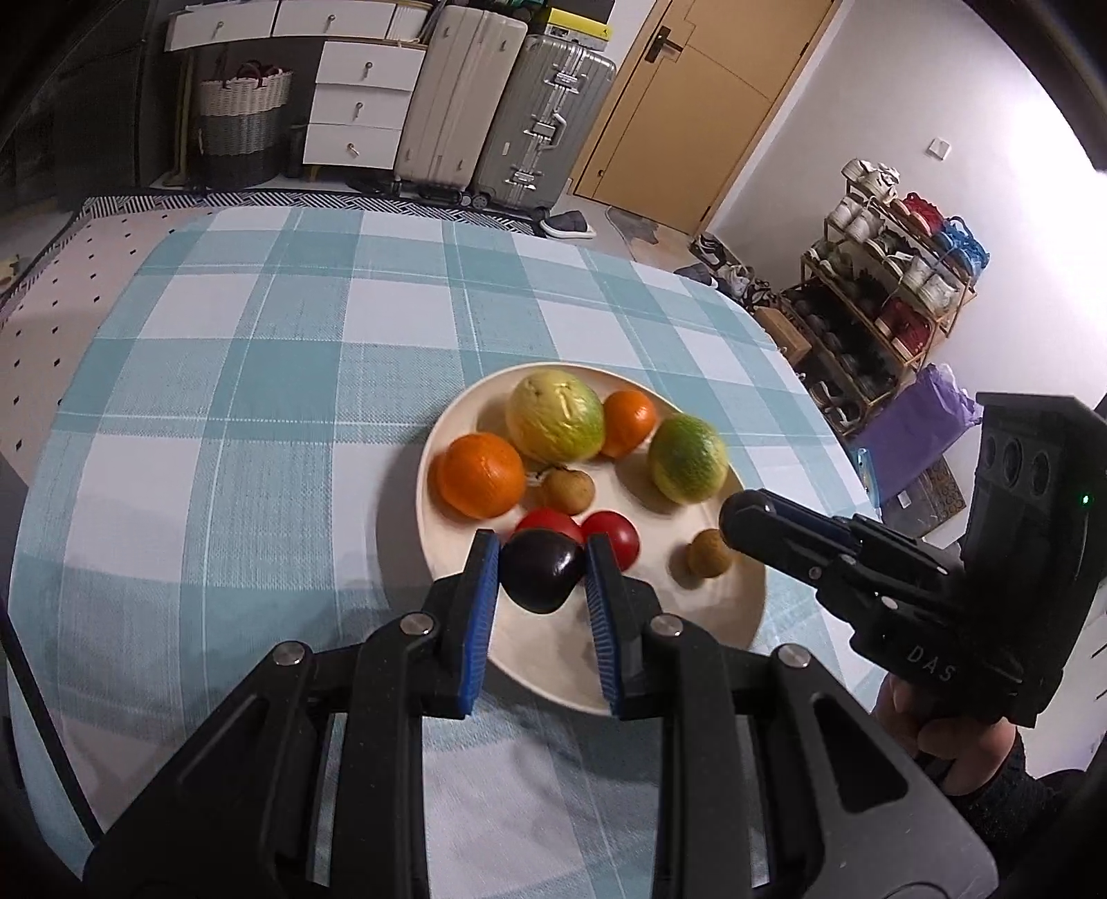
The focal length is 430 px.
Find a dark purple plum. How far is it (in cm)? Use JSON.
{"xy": [540, 571], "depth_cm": 12.2}
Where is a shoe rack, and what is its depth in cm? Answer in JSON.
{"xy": [893, 291], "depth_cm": 132.1}
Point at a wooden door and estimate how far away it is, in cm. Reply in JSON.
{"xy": [699, 104], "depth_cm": 180.2}
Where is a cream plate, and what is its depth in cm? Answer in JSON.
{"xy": [734, 609], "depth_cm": 22.8}
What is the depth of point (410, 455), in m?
0.233
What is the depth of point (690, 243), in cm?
248.8
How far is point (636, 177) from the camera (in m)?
2.209
